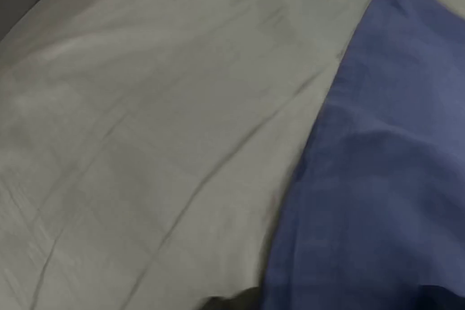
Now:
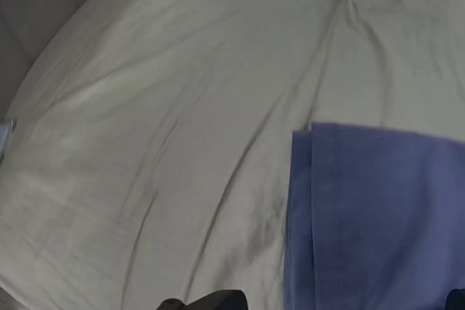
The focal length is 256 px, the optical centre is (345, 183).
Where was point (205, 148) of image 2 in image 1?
[150, 156]
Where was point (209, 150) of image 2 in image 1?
[153, 162]
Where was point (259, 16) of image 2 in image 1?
[281, 3]
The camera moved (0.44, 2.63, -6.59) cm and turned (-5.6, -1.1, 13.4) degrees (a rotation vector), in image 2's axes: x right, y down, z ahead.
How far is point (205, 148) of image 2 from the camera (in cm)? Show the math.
Match in image 1: (150, 156)
Lens distortion: too large to triangulate
Depth by eye ≈ 17.8 cm
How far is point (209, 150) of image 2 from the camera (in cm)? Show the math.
Match in image 1: (153, 162)
Lens distortion: too large to triangulate
Depth by eye ≈ 17.8 cm
